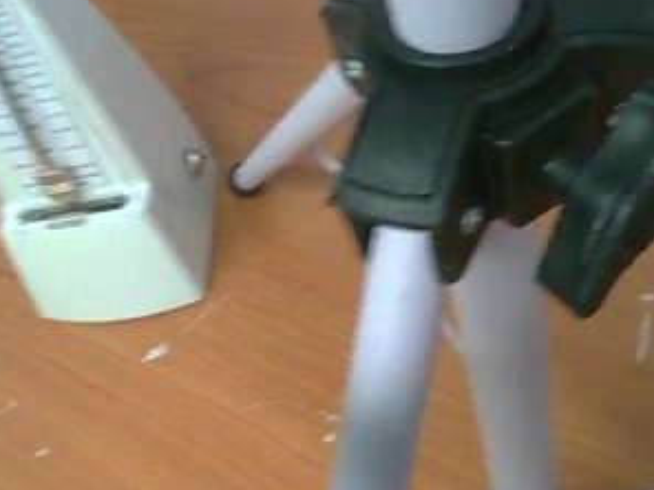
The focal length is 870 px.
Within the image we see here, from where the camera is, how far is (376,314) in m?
0.142

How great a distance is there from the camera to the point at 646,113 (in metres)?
0.132

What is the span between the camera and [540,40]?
0.139 meters

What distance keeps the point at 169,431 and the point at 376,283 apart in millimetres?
274

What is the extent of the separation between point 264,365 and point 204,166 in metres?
0.119

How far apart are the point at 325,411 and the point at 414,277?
254 mm

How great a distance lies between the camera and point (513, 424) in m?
0.237

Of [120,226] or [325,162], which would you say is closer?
[120,226]

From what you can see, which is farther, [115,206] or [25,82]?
[115,206]

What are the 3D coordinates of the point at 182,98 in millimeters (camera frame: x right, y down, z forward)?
(-91, -92, 534)

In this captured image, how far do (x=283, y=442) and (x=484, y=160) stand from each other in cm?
26.0

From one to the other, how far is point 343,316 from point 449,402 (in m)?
0.066

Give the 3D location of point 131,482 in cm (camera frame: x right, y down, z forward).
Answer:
(-8.7, 10.5, 38.0)

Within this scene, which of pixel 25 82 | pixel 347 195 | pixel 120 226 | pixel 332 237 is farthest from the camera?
pixel 332 237

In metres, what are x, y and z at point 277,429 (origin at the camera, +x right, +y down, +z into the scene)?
(-0.022, 0.080, 0.381)

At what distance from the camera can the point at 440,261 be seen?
137 mm

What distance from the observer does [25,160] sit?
383mm

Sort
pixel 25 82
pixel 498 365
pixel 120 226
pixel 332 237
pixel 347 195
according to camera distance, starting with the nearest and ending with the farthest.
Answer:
pixel 347 195 → pixel 498 365 → pixel 25 82 → pixel 120 226 → pixel 332 237

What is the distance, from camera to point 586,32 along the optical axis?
14.0 centimetres

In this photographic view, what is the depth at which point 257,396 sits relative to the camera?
0.393 meters

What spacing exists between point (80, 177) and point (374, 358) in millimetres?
278

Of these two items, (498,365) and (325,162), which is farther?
(325,162)

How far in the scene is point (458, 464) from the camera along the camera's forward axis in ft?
1.165
